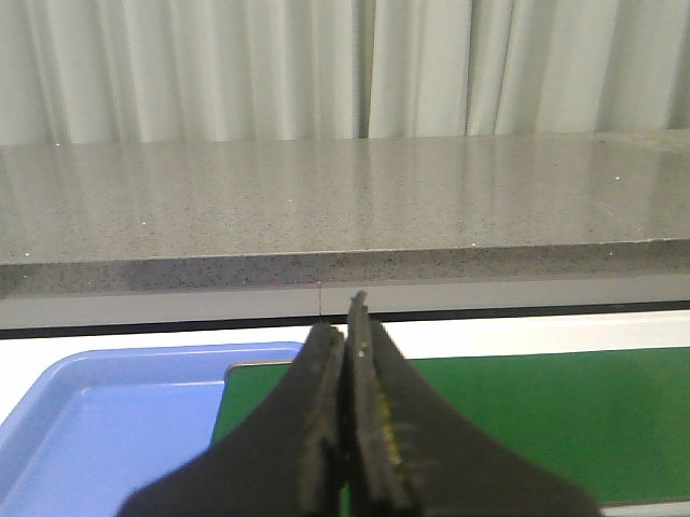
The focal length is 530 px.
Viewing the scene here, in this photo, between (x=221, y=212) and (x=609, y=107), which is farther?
(x=609, y=107)

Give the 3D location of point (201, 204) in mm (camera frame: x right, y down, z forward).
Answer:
(-207, -47, 762)

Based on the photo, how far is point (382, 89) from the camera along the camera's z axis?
114.8 cm

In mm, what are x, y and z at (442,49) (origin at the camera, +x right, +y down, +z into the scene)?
(202, -392, 1113)

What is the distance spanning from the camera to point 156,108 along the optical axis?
1.137 metres

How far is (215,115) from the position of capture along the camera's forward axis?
1143 mm

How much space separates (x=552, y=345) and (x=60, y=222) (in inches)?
24.40

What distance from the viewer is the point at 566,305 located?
0.636m

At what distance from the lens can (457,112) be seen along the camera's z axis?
46.01 inches

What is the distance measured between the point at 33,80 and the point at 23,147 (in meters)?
0.140

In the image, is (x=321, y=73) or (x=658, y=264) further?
(x=321, y=73)

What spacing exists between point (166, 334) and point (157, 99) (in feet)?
2.239

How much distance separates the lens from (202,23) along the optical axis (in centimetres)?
107.7

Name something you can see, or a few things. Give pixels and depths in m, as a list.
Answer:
- belt (539, 420): 0.374 m
- blue tray (97, 420): 0.475 m

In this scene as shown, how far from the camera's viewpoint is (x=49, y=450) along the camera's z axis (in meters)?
0.441

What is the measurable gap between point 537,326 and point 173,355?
39.6cm

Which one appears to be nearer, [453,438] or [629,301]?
[453,438]

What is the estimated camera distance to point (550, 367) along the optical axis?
1.402ft
